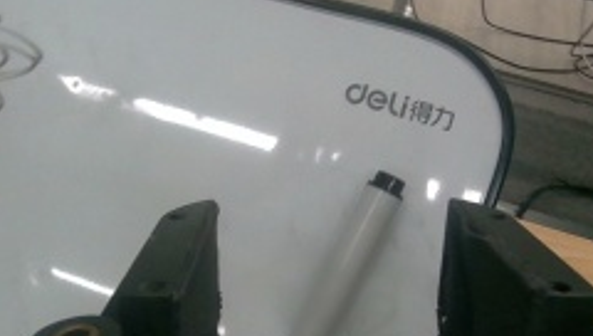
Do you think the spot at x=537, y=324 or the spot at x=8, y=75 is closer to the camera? The spot at x=537, y=324
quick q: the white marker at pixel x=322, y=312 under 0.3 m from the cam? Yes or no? Yes
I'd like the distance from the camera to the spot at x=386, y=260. 0.146 m
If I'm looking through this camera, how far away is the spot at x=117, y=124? 0.158 m
